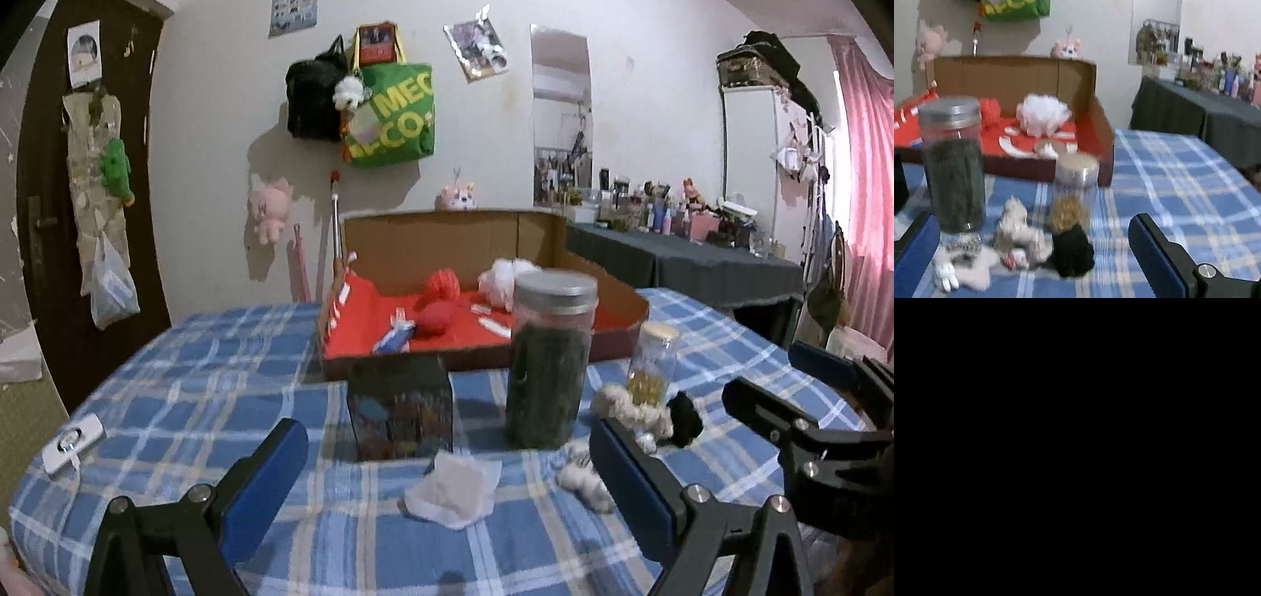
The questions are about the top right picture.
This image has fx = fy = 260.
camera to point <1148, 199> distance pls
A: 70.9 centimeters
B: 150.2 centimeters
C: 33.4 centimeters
C
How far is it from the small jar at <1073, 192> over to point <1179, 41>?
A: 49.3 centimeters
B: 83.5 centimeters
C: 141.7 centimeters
C
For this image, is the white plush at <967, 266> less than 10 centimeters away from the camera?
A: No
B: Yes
A
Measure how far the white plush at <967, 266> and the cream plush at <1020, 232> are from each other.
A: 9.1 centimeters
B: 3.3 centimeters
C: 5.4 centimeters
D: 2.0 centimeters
C
